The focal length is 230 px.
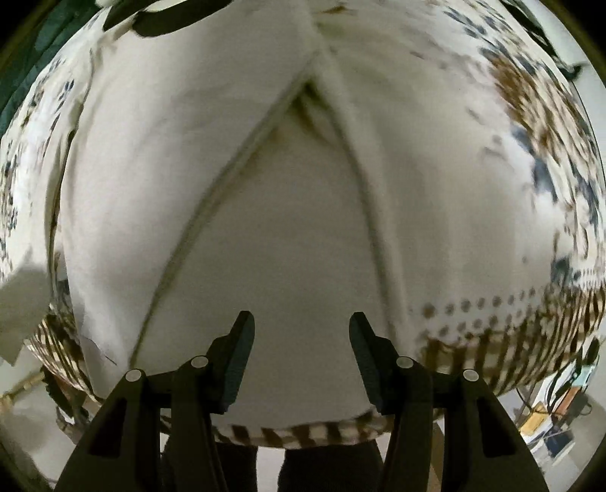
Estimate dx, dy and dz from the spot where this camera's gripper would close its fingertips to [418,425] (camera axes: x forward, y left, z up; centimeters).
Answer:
(-8.3, -3.1, -1.0)

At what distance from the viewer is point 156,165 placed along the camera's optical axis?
0.146 meters

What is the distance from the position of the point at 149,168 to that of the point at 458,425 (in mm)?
234

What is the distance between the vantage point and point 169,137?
0.468 feet

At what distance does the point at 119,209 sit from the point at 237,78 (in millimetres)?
144

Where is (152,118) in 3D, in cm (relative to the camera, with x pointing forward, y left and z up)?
(13.7, 12.1, 11.4)

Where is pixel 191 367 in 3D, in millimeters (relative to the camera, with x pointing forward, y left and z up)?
(72, 40, -40)

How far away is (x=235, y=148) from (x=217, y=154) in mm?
14

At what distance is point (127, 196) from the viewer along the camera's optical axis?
0.494 feet

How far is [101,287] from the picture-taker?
0.529 feet

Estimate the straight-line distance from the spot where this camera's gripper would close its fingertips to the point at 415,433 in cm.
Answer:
9.1

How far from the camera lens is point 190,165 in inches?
5.72

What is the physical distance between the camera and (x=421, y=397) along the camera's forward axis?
5.5 cm

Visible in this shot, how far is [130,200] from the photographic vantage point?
15.1 centimetres

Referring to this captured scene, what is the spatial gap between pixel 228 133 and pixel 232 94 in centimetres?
3.3

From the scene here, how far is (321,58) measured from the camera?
127 millimetres

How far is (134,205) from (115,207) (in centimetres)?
2.5

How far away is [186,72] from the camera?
0.416 feet

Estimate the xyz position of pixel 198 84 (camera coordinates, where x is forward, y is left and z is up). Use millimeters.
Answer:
(131, 80, 135)
